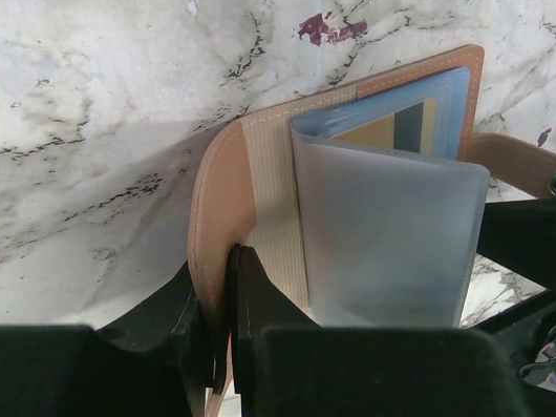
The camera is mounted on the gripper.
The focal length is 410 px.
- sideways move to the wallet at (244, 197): right: 0.7 centimeters
